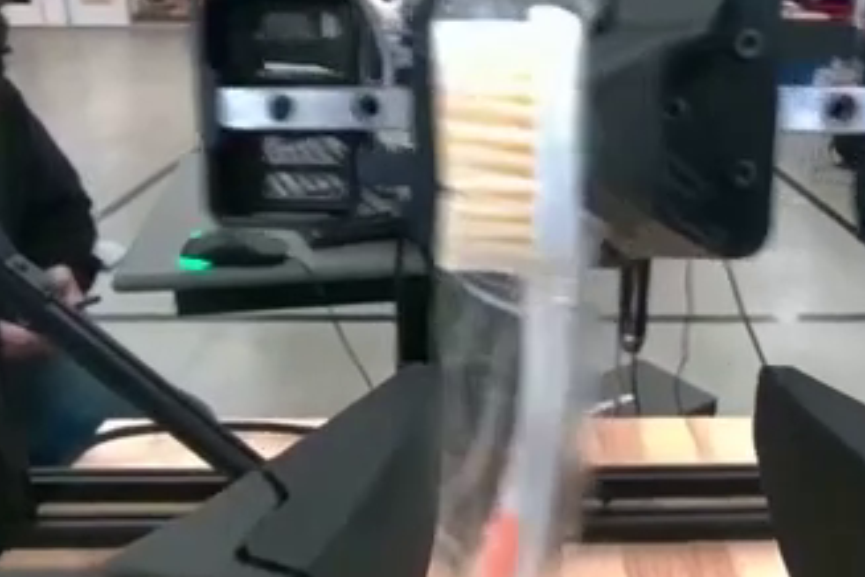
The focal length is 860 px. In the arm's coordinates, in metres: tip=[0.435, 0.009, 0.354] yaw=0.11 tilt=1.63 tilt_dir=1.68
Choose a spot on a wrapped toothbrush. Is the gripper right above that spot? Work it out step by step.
Wrapped toothbrush: pixel (506, 120)
Going straight down, the gripper lands at: (601, 397)
Offset right in the image ~ -0.013 m
Offset up in the image ~ 0.002 m
Image right, in the arm's axes = (cos(yaw), sin(yaw)) = (cos(0.11), sin(0.11)) = (0.994, 0.110)
Image up, in the arm's axes = (-sin(yaw), cos(yaw)) = (-0.110, 0.994)
Move = offset right * image right + offset up * image up = -0.013 * (0.994, 0.110) + 0.002 * (-0.110, 0.994) = (-0.013, 0.001) m
Goal = tip + move = (0.435, 0.009) + (-0.013, 0.001) = (0.422, 0.010) m
Distance to move = sqrt((-0.013)**2 + 0.001**2) = 0.013 m
Lined up (within 0.02 m)? 0.013 < 0.02, so yes
